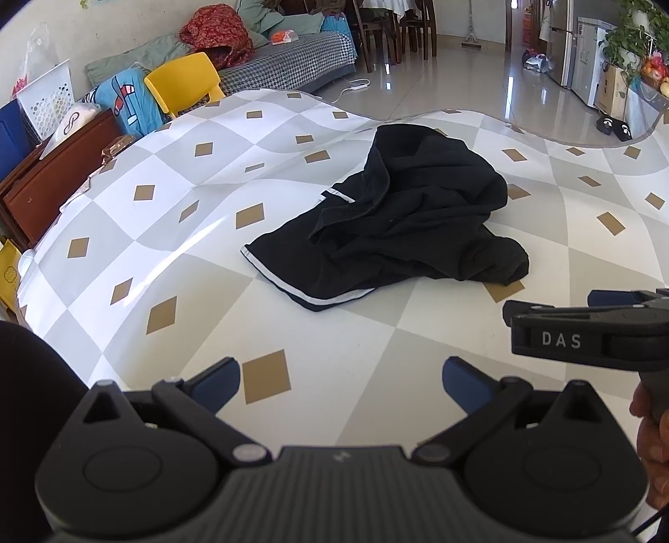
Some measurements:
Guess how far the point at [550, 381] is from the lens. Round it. 23 cm.
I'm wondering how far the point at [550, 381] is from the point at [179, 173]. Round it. 76 cm.
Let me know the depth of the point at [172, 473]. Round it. 5 cm.
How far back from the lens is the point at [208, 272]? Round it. 37 cm.
